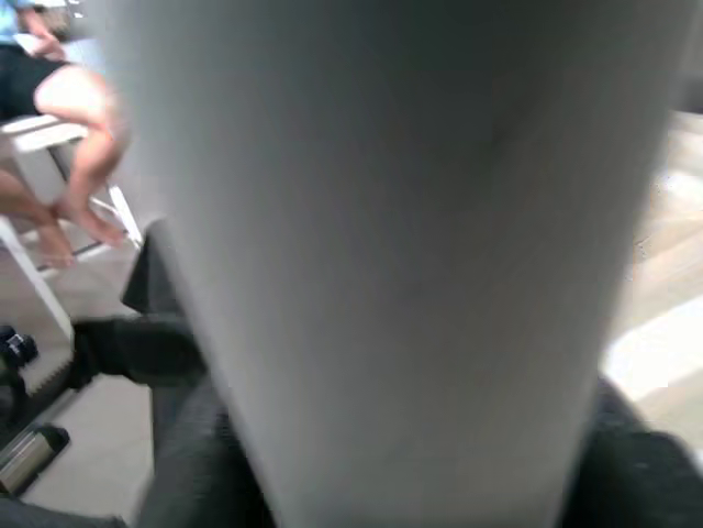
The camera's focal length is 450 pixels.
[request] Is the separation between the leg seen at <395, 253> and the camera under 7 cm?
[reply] yes
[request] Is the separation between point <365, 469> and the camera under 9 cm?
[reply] yes
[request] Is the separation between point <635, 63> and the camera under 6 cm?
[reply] yes
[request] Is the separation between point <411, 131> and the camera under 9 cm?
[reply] yes
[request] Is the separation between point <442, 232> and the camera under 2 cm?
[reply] no
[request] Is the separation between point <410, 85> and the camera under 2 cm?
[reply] no
